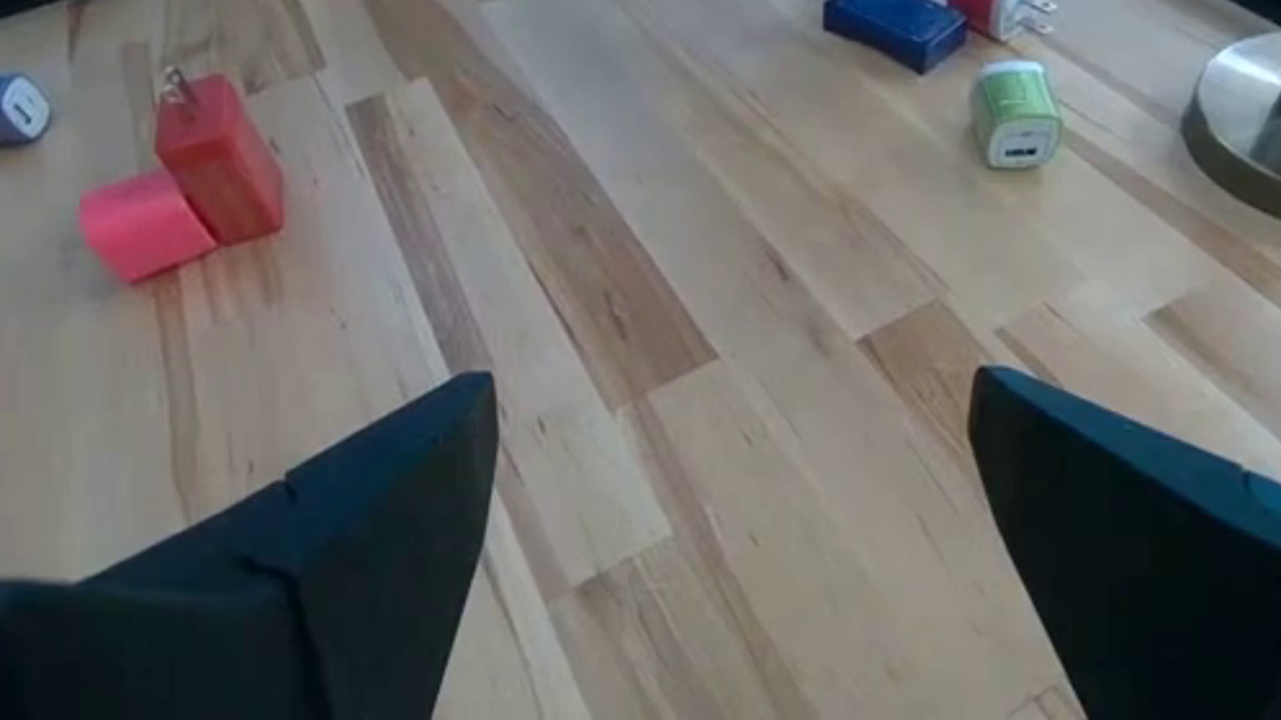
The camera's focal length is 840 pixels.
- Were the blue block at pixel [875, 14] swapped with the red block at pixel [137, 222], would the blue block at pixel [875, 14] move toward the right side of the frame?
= no
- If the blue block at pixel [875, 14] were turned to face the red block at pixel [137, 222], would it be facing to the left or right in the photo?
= left
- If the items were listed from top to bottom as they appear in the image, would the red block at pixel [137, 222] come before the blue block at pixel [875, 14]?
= no
